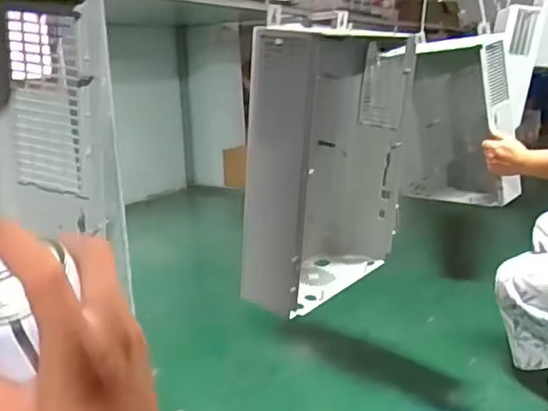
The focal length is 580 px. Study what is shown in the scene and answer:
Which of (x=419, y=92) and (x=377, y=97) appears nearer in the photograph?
(x=377, y=97)

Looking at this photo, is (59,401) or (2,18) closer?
(59,401)

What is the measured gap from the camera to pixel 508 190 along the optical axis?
1481 mm

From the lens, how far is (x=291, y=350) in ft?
7.192

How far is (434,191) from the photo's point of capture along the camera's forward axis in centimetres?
173.6

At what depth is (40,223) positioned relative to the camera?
54.4 centimetres

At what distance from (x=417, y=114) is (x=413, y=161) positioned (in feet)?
0.483

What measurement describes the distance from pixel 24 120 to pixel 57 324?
28.8 centimetres

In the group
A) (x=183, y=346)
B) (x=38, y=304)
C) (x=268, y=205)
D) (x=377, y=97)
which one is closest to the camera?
(x=38, y=304)

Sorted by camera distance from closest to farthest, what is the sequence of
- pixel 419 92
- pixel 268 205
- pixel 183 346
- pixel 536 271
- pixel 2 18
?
1. pixel 2 18
2. pixel 268 205
3. pixel 536 271
4. pixel 419 92
5. pixel 183 346

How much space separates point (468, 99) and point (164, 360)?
1.307 meters

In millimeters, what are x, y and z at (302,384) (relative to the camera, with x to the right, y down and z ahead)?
(93, 579, 1896)

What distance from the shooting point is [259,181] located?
0.864 metres

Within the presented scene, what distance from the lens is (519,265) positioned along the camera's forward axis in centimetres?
140.4

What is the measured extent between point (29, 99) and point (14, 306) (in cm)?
26.2

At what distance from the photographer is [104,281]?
322mm

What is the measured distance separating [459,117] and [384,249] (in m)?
0.695

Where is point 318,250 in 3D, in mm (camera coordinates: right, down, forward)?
(84, 85, 1111)

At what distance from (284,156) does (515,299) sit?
84.1 centimetres

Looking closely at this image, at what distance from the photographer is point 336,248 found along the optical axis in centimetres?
113.3

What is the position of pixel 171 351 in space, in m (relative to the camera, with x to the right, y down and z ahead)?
(-0.370, 0.528, 2.116)

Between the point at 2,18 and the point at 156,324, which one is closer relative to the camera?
the point at 2,18

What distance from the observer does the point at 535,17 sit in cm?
199.0
